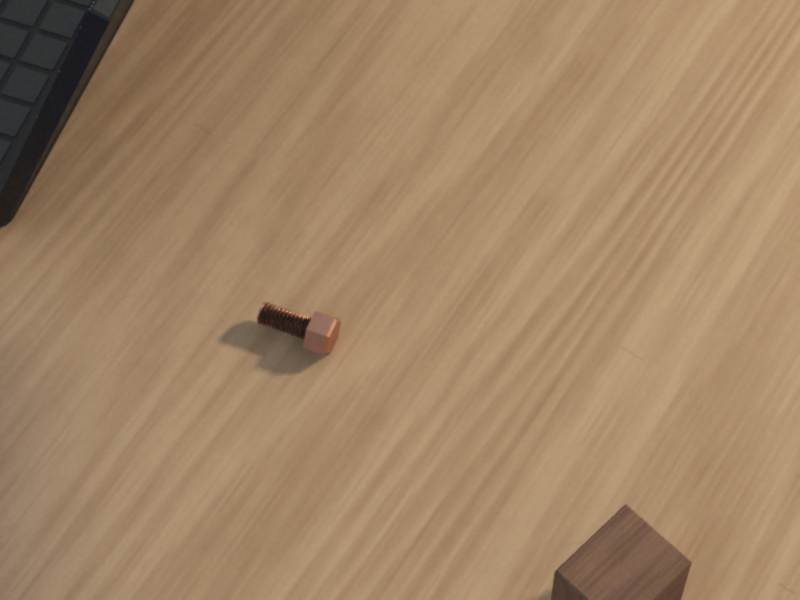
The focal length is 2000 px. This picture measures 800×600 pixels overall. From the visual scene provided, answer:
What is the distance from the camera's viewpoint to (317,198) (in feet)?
2.822

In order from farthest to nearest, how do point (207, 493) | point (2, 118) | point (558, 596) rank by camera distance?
1. point (2, 118)
2. point (207, 493)
3. point (558, 596)

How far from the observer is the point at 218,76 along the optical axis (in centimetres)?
89.4

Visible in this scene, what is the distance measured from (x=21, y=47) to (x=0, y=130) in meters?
0.046

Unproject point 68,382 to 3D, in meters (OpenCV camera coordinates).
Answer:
(-0.136, 0.034, 0.817)

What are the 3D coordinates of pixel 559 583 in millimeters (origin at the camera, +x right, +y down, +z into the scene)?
(58, 103, 722)

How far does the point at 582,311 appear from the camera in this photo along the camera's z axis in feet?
2.723

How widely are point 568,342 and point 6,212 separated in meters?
0.241

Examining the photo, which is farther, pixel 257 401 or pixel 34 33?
pixel 34 33

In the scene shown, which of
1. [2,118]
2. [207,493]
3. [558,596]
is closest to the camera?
[558,596]

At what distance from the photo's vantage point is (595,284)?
0.837 meters

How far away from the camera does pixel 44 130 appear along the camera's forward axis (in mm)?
765

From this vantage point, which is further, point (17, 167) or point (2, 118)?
point (2, 118)

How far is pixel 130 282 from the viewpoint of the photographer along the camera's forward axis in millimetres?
840

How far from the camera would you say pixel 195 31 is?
0.907 meters

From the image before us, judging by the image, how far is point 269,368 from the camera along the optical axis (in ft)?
2.686

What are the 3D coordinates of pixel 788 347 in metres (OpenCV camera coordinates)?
(0.160, 0.020, 0.820)

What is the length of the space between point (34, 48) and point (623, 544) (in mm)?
356

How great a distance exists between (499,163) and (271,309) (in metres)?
0.125

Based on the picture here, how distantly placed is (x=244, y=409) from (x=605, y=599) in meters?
0.179

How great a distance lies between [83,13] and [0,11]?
0.038 metres

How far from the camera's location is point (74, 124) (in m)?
0.882
